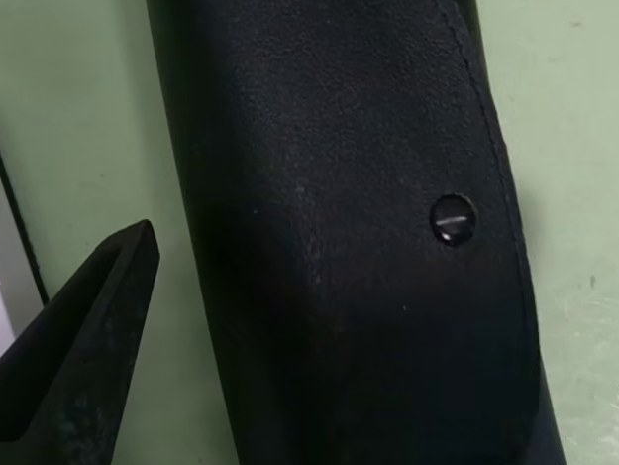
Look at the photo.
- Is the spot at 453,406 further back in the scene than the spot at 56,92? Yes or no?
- no
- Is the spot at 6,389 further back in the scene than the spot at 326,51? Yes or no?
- no
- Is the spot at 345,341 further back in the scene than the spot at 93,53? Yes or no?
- no
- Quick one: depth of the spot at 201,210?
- ~0.128 m
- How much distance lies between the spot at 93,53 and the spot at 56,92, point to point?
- ~0.013 m
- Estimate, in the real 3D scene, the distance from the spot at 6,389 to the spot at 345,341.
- ~0.057 m
